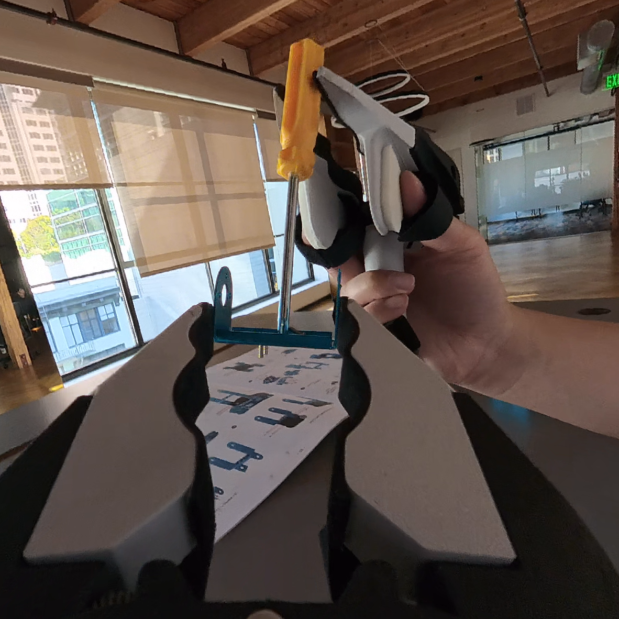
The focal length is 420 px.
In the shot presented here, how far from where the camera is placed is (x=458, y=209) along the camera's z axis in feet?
0.885

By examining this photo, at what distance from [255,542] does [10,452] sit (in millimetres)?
351

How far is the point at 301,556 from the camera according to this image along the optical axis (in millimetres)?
235

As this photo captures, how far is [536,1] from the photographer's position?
4957 mm

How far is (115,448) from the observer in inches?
2.97

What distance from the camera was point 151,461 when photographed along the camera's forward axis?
73mm

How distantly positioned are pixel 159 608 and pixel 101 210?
440.0 cm

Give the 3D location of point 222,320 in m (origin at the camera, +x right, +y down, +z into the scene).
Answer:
(-0.031, 0.005, 0.146)

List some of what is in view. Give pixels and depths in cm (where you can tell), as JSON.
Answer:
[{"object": "dark table", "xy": [591, 520]}, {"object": "screwdriver", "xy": [298, 112], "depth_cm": 19.1}, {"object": "white printed sheet", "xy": [265, 428], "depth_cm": 38.4}, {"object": "blue metal U-shaped bracket", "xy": [273, 333], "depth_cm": 14.5}]

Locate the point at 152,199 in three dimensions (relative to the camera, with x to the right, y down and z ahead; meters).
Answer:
(-1.607, -1.081, 4.229)

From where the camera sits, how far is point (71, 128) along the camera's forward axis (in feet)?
11.491

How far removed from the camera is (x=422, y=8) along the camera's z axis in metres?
5.300

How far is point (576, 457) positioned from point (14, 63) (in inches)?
161.56

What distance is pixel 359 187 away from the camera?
275 mm

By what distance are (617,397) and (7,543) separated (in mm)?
309
